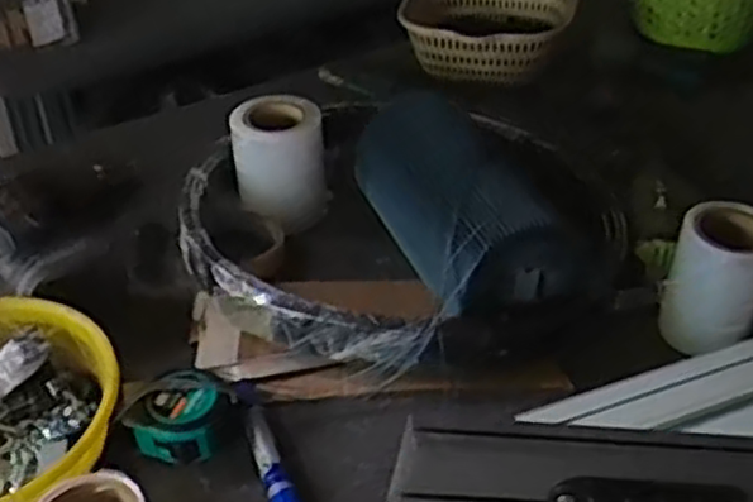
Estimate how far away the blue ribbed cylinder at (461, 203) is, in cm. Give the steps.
Endpoints: (398, 97), (540, 303)
Real size ≈ 21.1 cm
Apparent size = √((540 - 398)² + (303 - 97)²) = 250 px
Focal length ≈ 890 px
Depth = focal length × real size / apparent size = 890 × 21.1 / 250 = 75.1 cm
